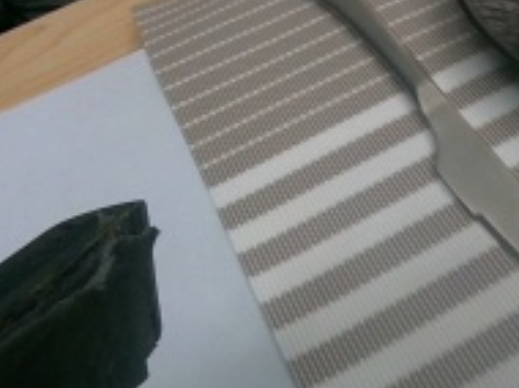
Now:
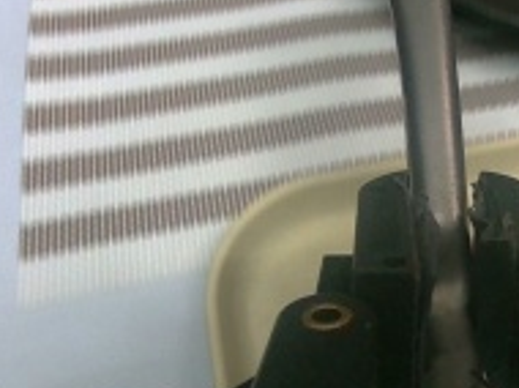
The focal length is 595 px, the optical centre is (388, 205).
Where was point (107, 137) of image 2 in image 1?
[381, 370]
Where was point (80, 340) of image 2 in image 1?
out of view
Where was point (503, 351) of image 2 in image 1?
on the gripper
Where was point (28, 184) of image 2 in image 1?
out of view
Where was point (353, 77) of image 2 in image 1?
out of view
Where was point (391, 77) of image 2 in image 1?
out of view
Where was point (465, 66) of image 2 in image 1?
out of view
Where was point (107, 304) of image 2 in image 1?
out of view
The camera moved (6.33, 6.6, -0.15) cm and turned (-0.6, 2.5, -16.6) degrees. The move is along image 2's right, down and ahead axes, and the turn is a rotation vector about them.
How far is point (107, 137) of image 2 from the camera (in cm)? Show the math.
Same point in image 1: (381, 370)
Lens distortion: small
Without the rotation = (381, 370) rotated by (0.6, -2.5, 16.6) degrees = (309, 351)
Shift in y = 351 - 137 = 214 px
Pixels from centre = 351 - 205 = 146 px
Depth = (focal length · move down - pixels from centre · move ahead) / shift = (595 · 6.6 - 146 · (-0.15)) / 214 = (3927 - (-21.9)) / 214 = 3948.9 / 214 = 18.5 cm
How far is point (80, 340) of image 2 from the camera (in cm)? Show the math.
Same point in image 1: out of view, so can't triangulate
Depth ≈ 15.0 cm
